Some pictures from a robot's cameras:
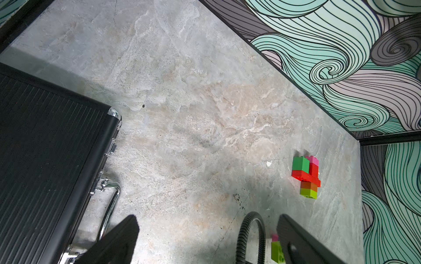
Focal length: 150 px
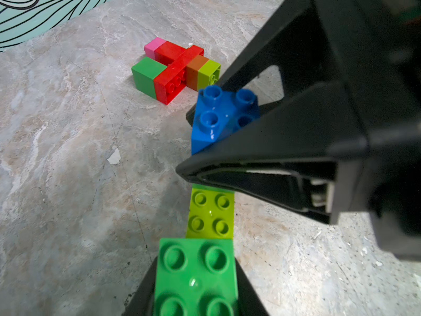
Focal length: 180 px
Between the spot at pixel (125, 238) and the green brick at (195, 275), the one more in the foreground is the green brick at (195, 275).
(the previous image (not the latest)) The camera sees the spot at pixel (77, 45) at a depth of 11in.
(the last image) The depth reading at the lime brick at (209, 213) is 4in.
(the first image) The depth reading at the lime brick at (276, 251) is 13in.
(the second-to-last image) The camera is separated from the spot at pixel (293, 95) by 21in.
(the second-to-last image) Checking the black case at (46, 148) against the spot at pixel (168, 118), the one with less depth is the black case at (46, 148).
